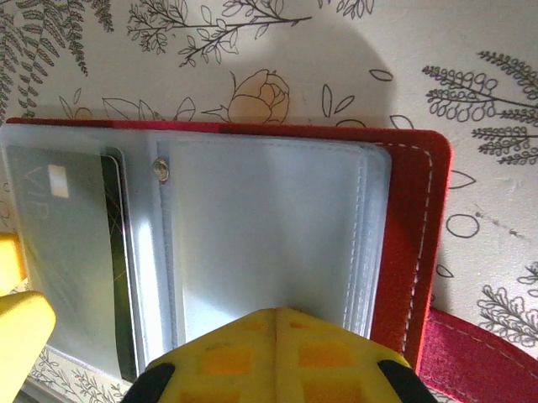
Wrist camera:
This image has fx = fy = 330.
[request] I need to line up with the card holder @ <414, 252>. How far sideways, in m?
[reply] Approximately 0.029 meters right.
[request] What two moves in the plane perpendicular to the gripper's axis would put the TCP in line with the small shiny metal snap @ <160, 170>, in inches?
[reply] Shift 1.3 inches left and 1.5 inches up.
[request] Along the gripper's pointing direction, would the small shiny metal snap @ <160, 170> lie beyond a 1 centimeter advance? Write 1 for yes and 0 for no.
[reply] 1
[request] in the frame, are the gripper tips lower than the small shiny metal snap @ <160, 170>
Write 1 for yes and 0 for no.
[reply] 1.
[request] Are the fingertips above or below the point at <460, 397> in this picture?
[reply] The fingertips appear above the point at <460, 397> in the picture.
